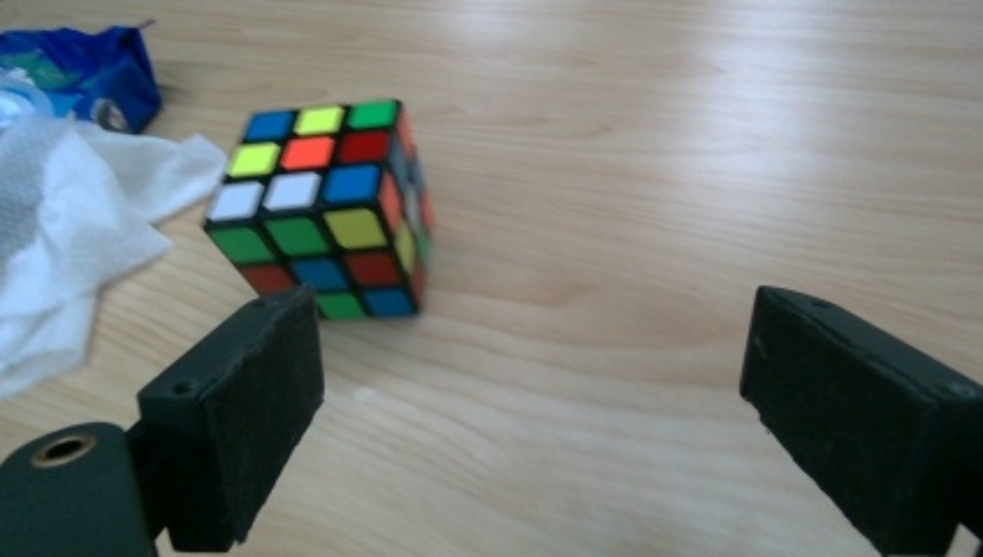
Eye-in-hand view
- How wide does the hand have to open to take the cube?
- Roughly 0.079 m.
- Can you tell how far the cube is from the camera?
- Roughly 0.149 m.
